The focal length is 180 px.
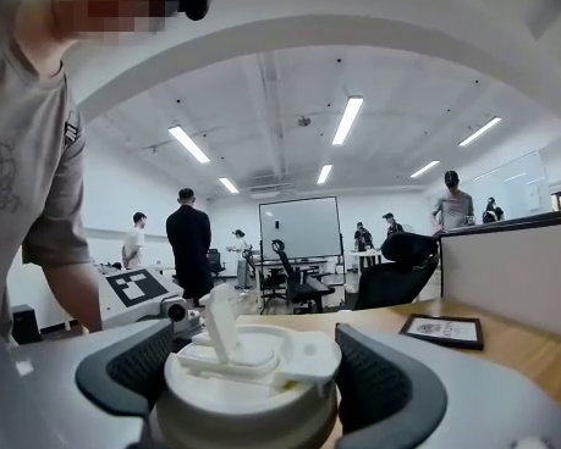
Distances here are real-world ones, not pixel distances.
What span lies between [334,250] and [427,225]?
16.768 feet

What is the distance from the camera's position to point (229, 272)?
559.1 centimetres

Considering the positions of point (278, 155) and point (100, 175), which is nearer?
point (100, 175)

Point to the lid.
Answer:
(254,359)

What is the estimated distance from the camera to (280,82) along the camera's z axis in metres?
2.542

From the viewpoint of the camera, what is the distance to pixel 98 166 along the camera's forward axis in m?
2.295

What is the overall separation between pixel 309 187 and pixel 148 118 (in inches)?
187.32

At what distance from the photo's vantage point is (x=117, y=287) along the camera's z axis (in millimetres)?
134

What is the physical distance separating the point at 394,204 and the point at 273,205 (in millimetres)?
4881

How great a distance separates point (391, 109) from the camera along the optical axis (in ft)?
11.140

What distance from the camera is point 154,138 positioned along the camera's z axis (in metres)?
3.231

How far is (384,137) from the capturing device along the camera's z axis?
4.365 m

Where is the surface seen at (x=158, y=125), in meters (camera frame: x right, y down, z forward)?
(-2.275, -1.978, 2.892)

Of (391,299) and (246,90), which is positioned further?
(246,90)

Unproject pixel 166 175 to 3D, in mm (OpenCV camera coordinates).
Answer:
(-3010, -1388, 4361)

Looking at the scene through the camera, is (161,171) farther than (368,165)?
No

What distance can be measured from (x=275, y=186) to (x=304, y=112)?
2.707 metres

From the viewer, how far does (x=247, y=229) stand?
584.4cm
